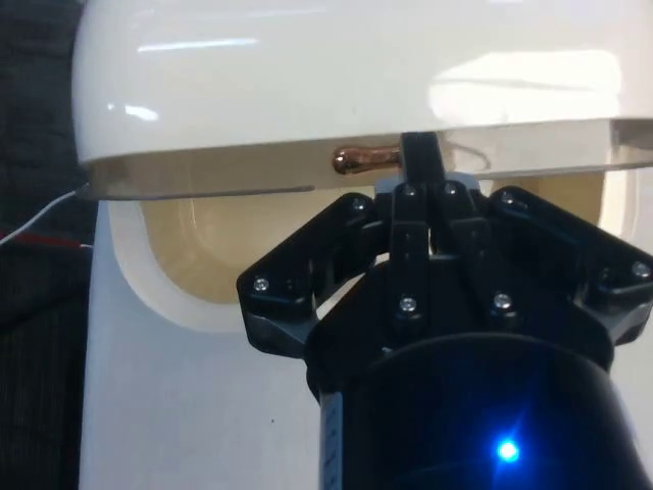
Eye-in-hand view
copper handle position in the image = (366, 157)
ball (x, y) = Not in the image.
